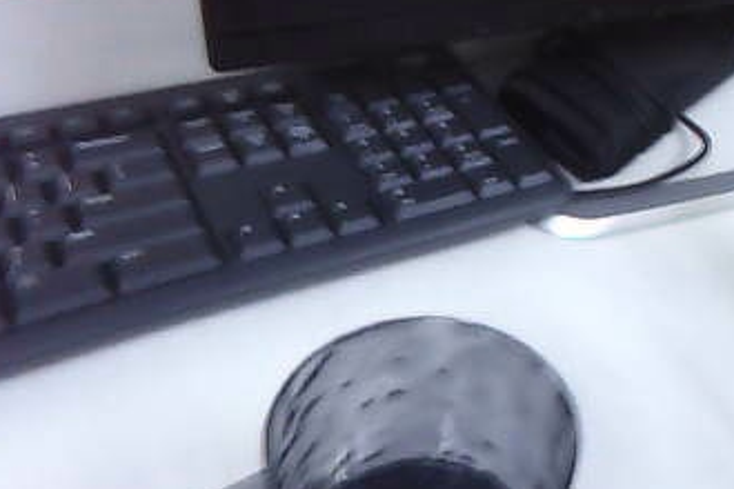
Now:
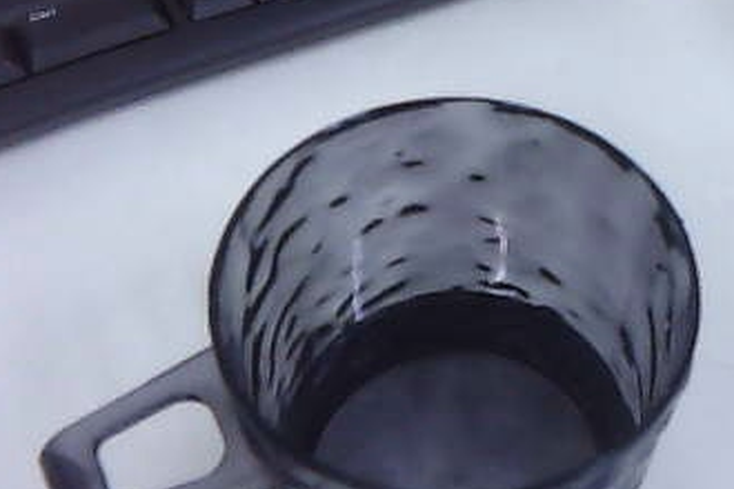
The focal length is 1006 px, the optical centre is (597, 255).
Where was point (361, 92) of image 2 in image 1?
[364, 314]
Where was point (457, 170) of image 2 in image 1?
[429, 365]
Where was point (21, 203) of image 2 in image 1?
[96, 392]
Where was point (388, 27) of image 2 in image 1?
[383, 269]
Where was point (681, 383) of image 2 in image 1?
out of view
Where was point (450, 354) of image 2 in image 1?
out of view
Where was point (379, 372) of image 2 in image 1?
out of view
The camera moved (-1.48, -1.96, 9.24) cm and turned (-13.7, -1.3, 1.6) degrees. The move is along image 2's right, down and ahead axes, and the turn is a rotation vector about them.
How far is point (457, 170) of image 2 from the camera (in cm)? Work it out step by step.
Match in image 1: (429, 365)
Lens distortion: small
Corrected for the turn = (429, 365) rotated by (13.7, 1.3, -1.6) degrees = (452, 128)
Shift in y = 128 − 170 = -42 px
Pixels from centre = 128 − 255 = -127 px
Depth = (focal length × move down − pixels from centre × move ahead) ÷ shift = (1006 × (-1.96) − (-127) × 9.24) ÷ (-42) = (-1971.76 − (-1173.48)) ÷ (-42) = -798.28 ÷ (-42) = 19.0 cm
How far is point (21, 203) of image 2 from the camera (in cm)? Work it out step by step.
Match in image 1: (96, 392)
Lens distortion: small
Corrected for the turn = (96, 392) rotated by (13.7, 1.3, -1.6) degrees = (127, 164)
Shift in x = 127 − 21 = 106 px
Pixels from centre = 127 − 597 = -470 px
Depth = (focal length × move right − pixels from centre × move ahead) ÷ shift = (1006 × (-1.48) − (-470) × 9.24) ÷ 106 = (-1488.88 − (-4342.8)) ÷ 106 = 2853.92 ÷ 106 = 26.9 cm
